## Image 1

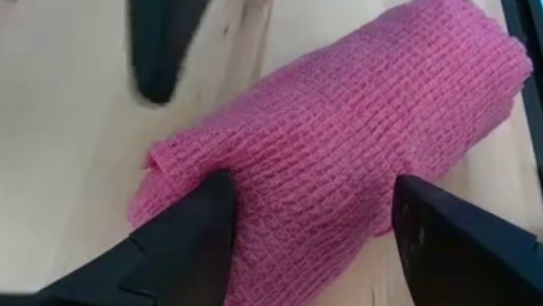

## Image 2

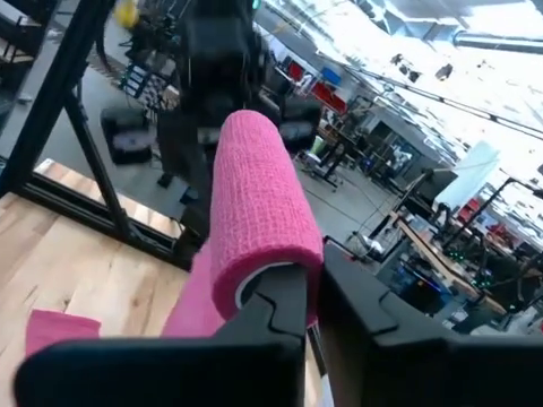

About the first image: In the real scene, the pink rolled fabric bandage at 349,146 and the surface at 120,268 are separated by 2.5 in, point to point.
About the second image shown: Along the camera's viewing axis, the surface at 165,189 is 114.9 in out.
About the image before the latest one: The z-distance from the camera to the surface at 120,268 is 2.6 in.
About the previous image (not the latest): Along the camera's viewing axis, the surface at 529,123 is 7.3 in out.
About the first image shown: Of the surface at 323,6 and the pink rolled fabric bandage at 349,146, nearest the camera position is the pink rolled fabric bandage at 349,146.
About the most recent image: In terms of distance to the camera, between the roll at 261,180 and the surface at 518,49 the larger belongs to the surface at 518,49.
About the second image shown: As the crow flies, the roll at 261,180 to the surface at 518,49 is 173.3 in.
